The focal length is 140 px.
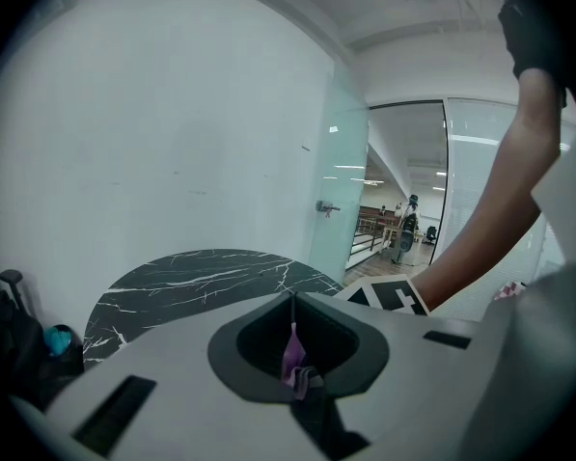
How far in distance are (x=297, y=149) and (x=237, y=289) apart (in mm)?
926

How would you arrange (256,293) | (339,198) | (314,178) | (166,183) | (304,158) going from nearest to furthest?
(256,293)
(166,183)
(304,158)
(314,178)
(339,198)

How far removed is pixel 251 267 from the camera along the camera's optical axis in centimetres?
61.3

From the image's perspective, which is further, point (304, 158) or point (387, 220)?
point (387, 220)

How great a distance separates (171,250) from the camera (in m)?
0.591

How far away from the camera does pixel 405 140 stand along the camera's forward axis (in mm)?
2418

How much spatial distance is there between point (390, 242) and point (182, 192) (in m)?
4.473

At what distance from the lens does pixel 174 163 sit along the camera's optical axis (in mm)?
523

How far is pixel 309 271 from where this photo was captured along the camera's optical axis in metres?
0.655

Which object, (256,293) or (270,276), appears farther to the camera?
(270,276)

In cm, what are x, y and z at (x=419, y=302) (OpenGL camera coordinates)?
(11.6, -6.6, -9.6)

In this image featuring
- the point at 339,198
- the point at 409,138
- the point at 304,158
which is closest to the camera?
the point at 304,158

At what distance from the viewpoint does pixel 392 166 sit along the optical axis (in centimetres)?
282.2

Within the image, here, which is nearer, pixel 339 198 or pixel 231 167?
pixel 231 167

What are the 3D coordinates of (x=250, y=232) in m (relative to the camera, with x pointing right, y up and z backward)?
(-0.223, -0.015, -0.852)

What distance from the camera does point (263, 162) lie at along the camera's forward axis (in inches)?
31.60

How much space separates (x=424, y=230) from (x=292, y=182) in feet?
16.129

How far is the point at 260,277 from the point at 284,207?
54.4cm

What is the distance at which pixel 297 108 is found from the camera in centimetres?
83.5

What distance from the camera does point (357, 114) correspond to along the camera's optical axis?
126.3 centimetres

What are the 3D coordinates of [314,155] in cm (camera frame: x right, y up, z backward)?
(19.9, 57.7, -103.1)

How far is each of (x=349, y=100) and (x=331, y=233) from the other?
56.82 inches

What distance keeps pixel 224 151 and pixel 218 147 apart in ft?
0.124
